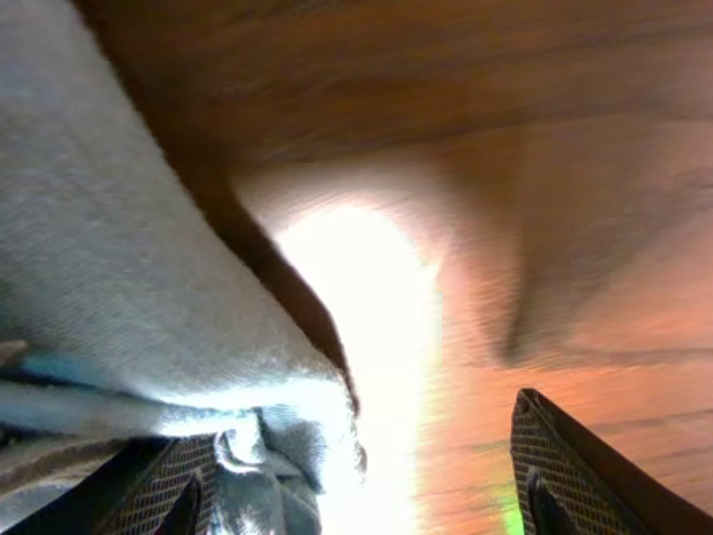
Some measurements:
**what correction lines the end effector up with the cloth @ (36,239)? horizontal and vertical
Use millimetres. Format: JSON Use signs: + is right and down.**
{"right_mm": -41, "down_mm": -44}

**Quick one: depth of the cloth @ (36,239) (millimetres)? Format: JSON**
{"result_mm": 65}

